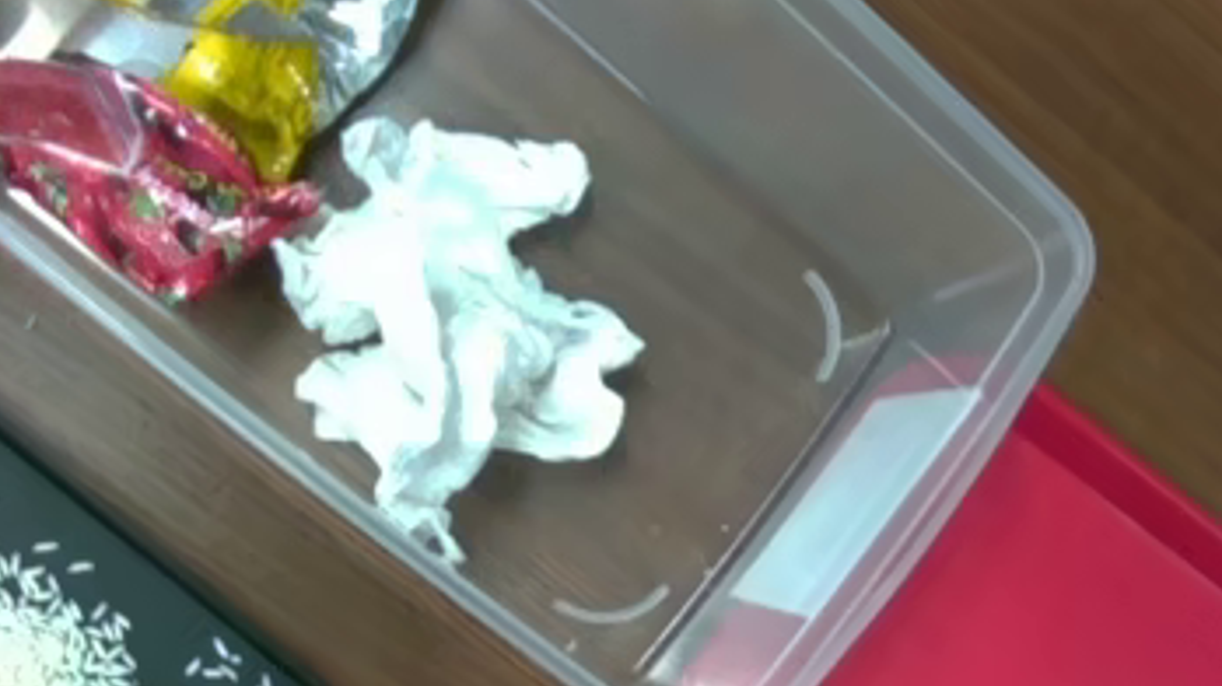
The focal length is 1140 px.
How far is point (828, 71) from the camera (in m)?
0.32
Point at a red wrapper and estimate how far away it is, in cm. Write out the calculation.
Location: (124, 162)
Edges: (49, 213), (138, 78)
Span in the image = sqrt((138 - 49)^2 + (213 - 78)^2) = 162 px
True span ≈ 4.7 cm
Distance = focal length * true span / span in the image = 1140 * 4.7 / 162 = 33.1 cm
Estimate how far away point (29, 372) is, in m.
0.34
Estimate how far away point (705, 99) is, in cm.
36.7
